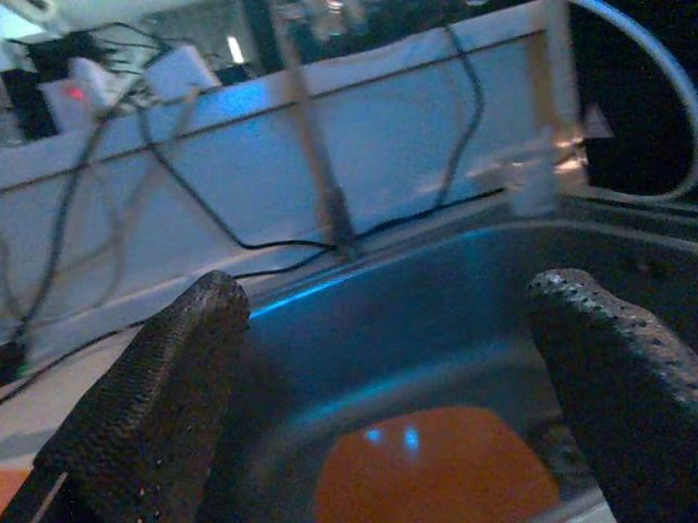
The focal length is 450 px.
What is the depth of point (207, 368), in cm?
7.9
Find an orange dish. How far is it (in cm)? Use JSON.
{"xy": [436, 469], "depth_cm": 39.9}
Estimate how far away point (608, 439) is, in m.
0.072
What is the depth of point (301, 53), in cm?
52.2
